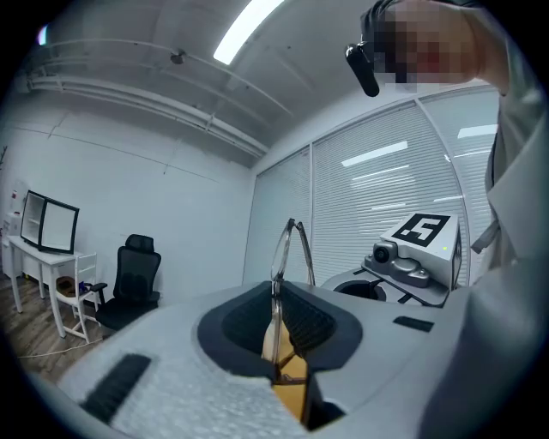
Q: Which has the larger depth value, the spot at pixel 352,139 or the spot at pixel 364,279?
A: The spot at pixel 352,139.
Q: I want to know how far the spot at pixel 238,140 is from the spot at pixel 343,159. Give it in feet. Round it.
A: 5 feet.
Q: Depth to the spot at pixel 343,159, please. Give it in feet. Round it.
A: 3 feet.
